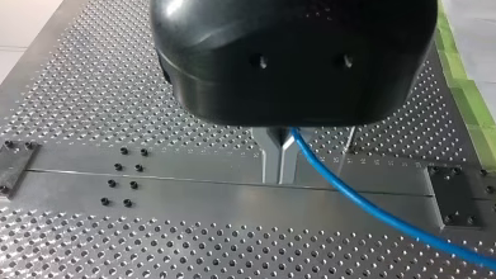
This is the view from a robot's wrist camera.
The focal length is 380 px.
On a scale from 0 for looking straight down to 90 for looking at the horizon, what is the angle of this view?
About 43 degrees
